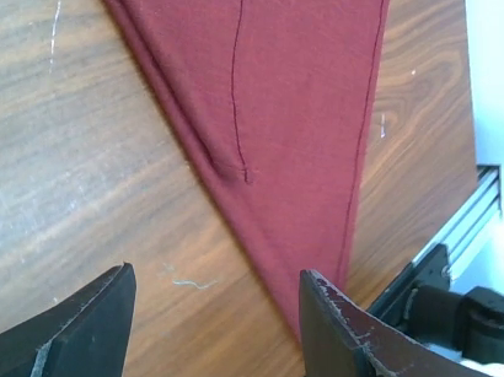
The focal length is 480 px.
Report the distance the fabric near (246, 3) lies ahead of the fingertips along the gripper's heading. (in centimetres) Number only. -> 24.7
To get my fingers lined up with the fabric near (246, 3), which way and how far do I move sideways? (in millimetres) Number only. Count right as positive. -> +13
